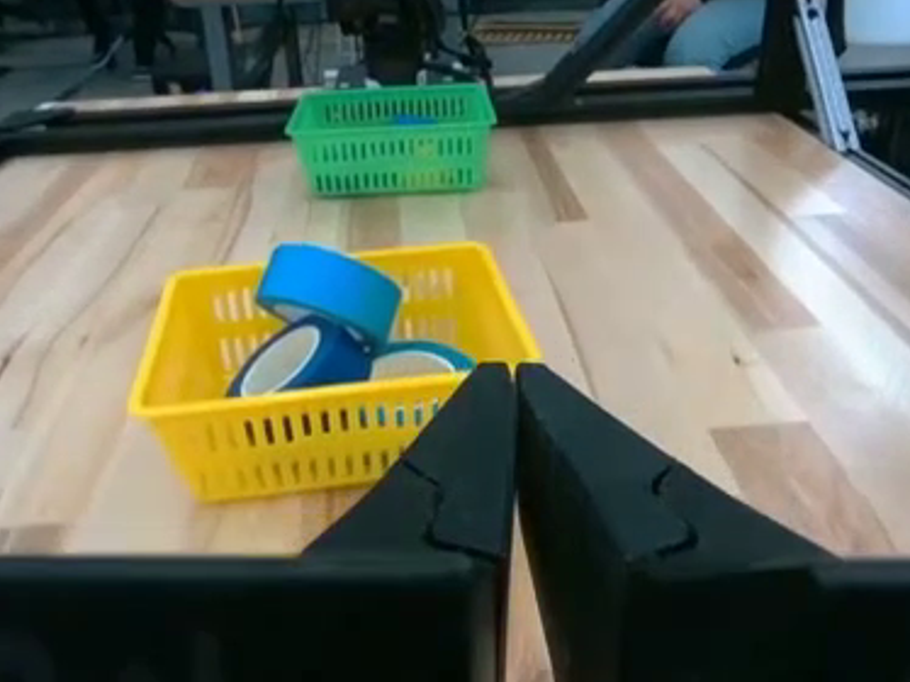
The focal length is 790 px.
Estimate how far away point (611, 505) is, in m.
0.066
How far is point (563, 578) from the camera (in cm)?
7.8
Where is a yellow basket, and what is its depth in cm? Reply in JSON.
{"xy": [317, 437], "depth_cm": 29.6}
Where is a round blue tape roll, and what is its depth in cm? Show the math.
Position in the image: (327, 286)
Endpoints: (265, 272), (396, 311)
Apparent size = √((396 − 265)² + (311 − 272)²) = 137 px
Physical size ≈ 5.7 cm
Distance from the camera = focal length × physical size / apparent size = 790 × 5.7 / 137 = 32.9 cm
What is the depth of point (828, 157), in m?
0.635
